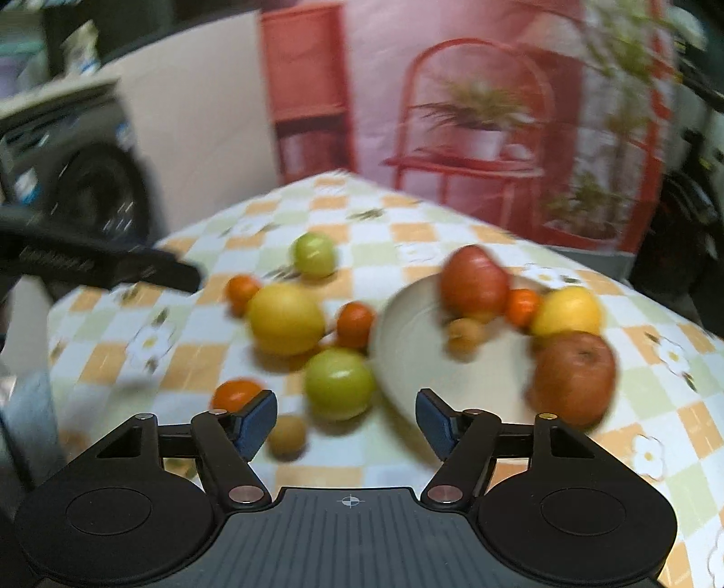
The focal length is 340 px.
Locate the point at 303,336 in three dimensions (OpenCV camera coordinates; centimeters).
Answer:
(-3.1, 1.4, 24.3)

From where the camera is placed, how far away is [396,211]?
47.3cm

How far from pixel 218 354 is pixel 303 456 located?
12.3 cm

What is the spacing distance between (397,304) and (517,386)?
0.383ft

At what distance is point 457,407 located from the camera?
21.7 centimetres

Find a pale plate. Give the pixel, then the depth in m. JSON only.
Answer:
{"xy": [407, 343], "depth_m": 0.262}

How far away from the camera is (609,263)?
93.6 cm

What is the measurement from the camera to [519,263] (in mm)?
356

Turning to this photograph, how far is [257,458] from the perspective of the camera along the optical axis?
0.658 ft

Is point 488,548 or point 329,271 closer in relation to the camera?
point 488,548

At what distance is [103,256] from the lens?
114 mm

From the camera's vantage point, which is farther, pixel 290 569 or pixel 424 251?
pixel 424 251

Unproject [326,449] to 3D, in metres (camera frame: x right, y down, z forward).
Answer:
(-0.013, 0.086, 0.205)

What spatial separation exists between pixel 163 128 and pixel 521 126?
1.20 m

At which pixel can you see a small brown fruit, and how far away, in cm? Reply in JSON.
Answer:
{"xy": [287, 434], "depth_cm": 19.4}

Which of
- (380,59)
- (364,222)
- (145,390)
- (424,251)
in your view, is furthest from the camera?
(380,59)

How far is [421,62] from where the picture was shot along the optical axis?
620 mm

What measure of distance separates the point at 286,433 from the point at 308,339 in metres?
0.08

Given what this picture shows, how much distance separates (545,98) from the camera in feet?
2.07

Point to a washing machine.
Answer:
(68, 172)

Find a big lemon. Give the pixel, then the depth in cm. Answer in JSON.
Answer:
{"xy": [284, 319], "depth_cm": 23.8}
